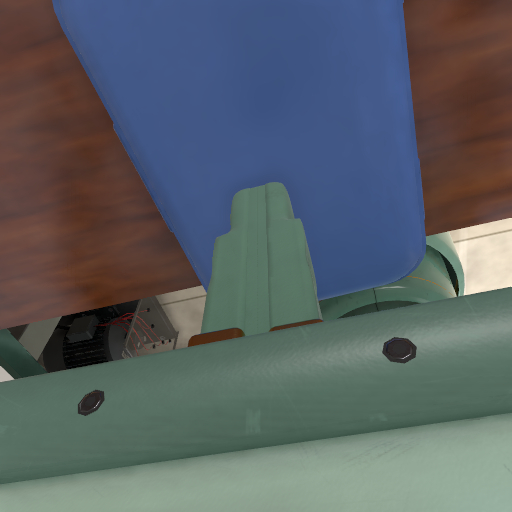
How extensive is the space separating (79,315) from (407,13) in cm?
138.7

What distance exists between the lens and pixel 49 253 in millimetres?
313

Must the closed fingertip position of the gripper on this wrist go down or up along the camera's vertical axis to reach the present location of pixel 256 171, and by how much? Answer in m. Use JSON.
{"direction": "up", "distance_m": 0.023}

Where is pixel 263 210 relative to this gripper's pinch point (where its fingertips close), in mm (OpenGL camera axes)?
(-1, -3, 22)

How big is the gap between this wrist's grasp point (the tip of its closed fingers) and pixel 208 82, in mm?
62

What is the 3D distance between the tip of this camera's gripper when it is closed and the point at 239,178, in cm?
4.8

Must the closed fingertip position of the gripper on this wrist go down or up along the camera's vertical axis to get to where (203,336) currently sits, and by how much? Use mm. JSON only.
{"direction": "down", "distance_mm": 36}

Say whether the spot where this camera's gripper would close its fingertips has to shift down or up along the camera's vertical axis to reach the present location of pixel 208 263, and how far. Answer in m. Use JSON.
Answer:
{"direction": "down", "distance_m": 0.023}

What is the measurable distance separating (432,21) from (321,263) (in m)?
0.147

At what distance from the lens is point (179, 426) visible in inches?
2.27

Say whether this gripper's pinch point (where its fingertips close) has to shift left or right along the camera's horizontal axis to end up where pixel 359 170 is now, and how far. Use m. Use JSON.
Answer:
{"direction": "right", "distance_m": 0.047}

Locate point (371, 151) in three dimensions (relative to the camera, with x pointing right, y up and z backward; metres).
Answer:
(0.054, 0.049, -0.185)

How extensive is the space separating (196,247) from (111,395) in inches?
6.11

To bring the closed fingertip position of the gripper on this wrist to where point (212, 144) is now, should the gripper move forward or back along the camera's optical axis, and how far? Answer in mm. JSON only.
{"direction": "forward", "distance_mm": 32}

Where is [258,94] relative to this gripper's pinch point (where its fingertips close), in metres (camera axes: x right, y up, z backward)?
(-0.002, 0.051, -0.019)

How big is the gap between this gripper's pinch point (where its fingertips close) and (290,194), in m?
0.051

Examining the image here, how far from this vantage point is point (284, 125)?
0.178 metres

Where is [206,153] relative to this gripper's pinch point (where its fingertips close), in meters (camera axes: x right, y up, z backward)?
(-0.027, 0.030, -0.034)

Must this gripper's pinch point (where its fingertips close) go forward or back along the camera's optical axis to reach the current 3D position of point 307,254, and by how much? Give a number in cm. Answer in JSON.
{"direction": "back", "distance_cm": 4.2}

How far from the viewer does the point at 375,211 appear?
0.670ft
